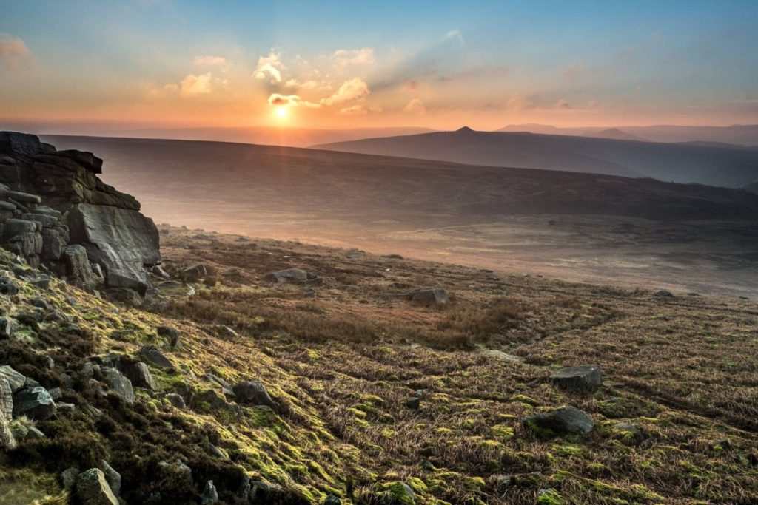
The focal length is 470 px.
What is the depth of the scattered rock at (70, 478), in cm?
596.9
